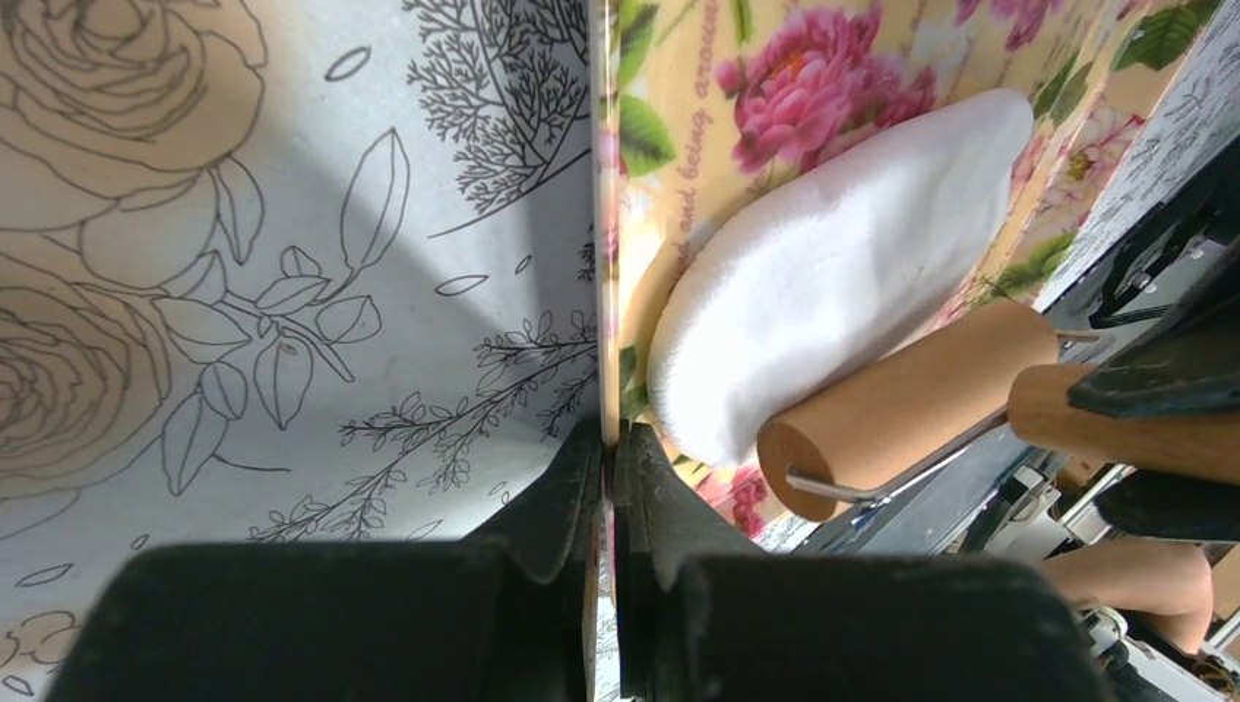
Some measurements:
**Question:** If I put my fingers on the right side of the wooden handle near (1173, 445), from the camera's view, are they between the wooden handle and the wooden rolling pin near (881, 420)?
**Answer:** no

**Question:** If the robot finishes with the wooden rolling pin and moves on to the wooden handle, is its sideways motion in the image to the right or left?
**Answer:** right

**Question:** Rotate this image 180 degrees: would the wooden rolling pin then appear higher than the smooth white dough?
**Answer:** yes

**Question:** Tearing strips off a print of this image starting at its top, which of the smooth white dough or the wooden handle is torn away first?
**Answer:** the smooth white dough

